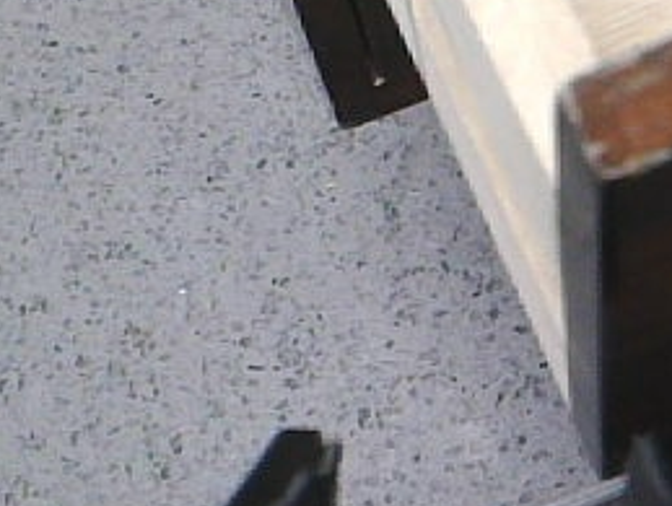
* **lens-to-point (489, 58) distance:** 11.0 centimetres
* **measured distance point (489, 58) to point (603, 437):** 4.8 centimetres
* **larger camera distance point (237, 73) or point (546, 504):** point (237, 73)
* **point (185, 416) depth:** 29.8 centimetres
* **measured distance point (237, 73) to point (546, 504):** 14.4 centimetres
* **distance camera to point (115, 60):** 35.6 centimetres
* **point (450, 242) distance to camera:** 30.6 centimetres
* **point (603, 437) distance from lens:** 13.7 centimetres
